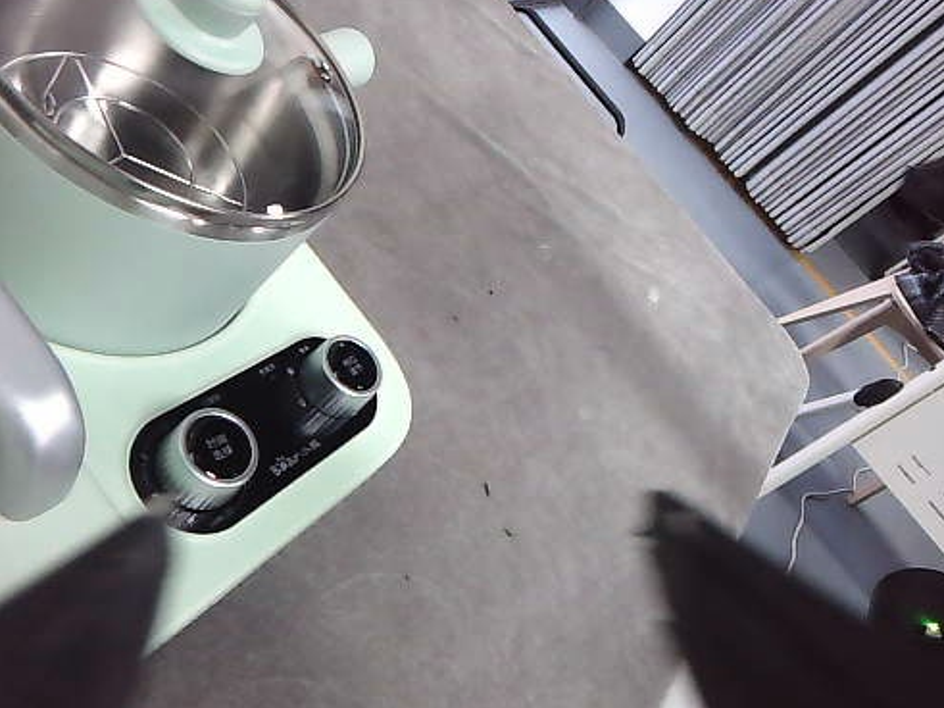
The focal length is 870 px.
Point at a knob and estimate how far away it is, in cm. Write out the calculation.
Position in the image: (208, 456)
Edges: (173, 493), (244, 422)
Apparent span = √((244 - 173)² + (493 - 422)²) = 100 px
Real span ≈ 3.7 cm
Depth = focal length · real span / apparent span = 870 · 3.7 / 100 = 32.2 cm
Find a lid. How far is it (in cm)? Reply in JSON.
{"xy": [135, 47], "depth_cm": 31.4}
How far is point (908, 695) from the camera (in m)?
0.074
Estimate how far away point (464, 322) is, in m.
0.580
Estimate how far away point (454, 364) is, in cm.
54.9
